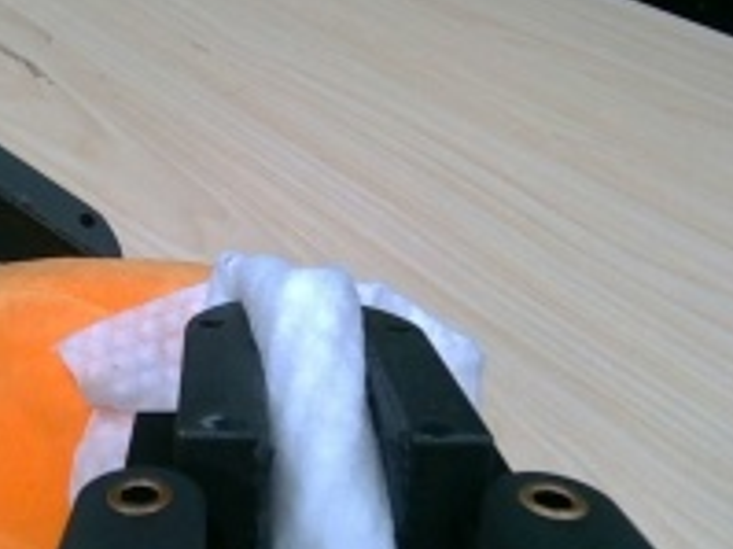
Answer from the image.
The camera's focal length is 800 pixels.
Determine whether the spot at pixel (506,318) is positioned at a distance of less than 13 cm from the camera.
1. No
2. Yes
Answer: 1. No
Looking at this photo, what's the depth of the spot at pixel (546,285)?
1. 31.8 cm
2. 61.1 cm
Answer: 1. 31.8 cm
The spot at pixel (410,480) is less than 3 cm from camera, true?
1. Yes
2. No
Answer: 2. No
Tell me how far into the scene the white wipe at pixel (322,491) sits, measured from the camera.
1. 13.8 cm
2. 8.0 cm
3. 23.9 cm
Answer: 2. 8.0 cm
Give me the depth of the spot at pixel (546,57).
1. 17.0 cm
2. 46.2 cm
3. 76.2 cm
4. 28.1 cm
Answer: 2. 46.2 cm
How far is the spot at pixel (683,348) from where the picture was taken?
1. 14.0 cm
2. 66.6 cm
3. 30.6 cm
4. 145.1 cm
Answer: 3. 30.6 cm
Give the depth of the spot at pixel (370,222) relative to the camera.
1. 32.8 cm
2. 20.0 cm
Answer: 1. 32.8 cm
I'd like the distance from the camera to the spot at pixel (495,46).
1. 46.4 cm
2. 99.8 cm
Answer: 1. 46.4 cm
